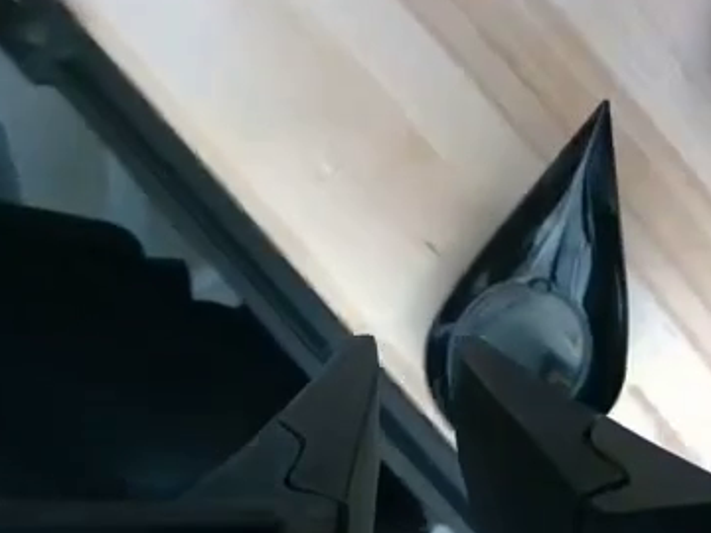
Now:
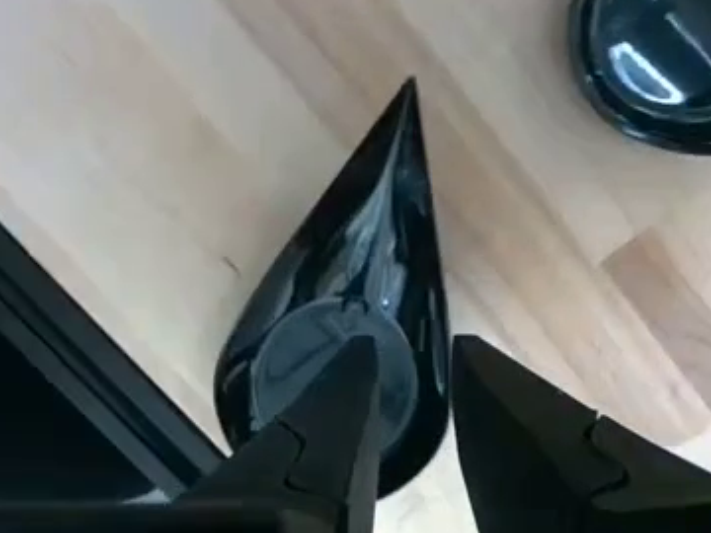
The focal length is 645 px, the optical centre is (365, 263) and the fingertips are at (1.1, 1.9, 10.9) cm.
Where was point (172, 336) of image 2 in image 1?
[383, 308]
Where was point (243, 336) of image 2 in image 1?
[449, 306]
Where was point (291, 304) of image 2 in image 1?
[491, 280]
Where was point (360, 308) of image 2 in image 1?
[544, 287]
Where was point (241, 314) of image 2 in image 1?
[446, 289]
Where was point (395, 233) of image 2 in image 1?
[584, 230]
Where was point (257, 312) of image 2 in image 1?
[461, 290]
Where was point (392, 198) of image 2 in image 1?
[581, 201]
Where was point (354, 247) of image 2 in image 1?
[547, 239]
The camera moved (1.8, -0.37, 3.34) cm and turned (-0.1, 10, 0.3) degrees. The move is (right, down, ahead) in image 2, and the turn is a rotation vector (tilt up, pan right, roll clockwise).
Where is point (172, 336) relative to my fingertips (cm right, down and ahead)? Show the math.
In image 1: (383, 308)
Lens distortion: small
Without the rotation = (383, 308) rotated by (0.1, -10, -0.3) degrees = (270, 308)
Parallax in x = 270 - 172 = 98 px
Pixels from centre = 270 - 365 = -95 px
Depth = (focal length × move right - pixels from centre × move ahead) / parallax = (645 × 1.8 - (-95) × 3.34) / 98 = (1161 - (-317.3)) / 98 = 1478.3 / 98 = 15.1 cm
Right of the camera = (x - centre x) × depth / focal length = (172 - 365) × 15.1 / 645 = -4.5 cm
Down from the camera = (y - centre y) × depth / focal length = (336 - 263) × 15.1 / 645 = 1.7 cm
Offset = (right, down, depth) - fingertips = (-4.5, 1.7, 15.1) - (1.1, 1.9, 10.9) = (-5.6, -0.2, 4.2) cm
Would closing now pinch that exact spot? no
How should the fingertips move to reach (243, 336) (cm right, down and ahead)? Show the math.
In image 1: (449, 306)
Lens distortion: small
Without the rotation = (449, 306) rotated by (0.1, -10, -0.3) degrees = (336, 304)
Parallax in x = 336 - 243 = 93 px
Pixels from centre = 336 - 365 = -29 px
Depth = (focal length × move right - pixels from centre × move ahead) / parallax = (645 × 1.8 - (-29) × 3.34) / 93 = (1161 - (-96.86)) / 93 = 1257.86 / 93 = 13.5 cm
Right of the camera = (x - centre x) × depth / focal length = (243 - 365) × 13.5 / 645 = -2.6 cm
Down from the camera = (y - centre y) × depth / focal length = (336 - 263) × 13.5 / 645 = 1.5 cm
Offset = (right, down, depth) - fingertips = (-2.6, 1.5, 13.5) - (1.1, 1.9, 10.9) = (-3.7, -0.4, 2.6) cm
Would closing now pinch that exact spot? no
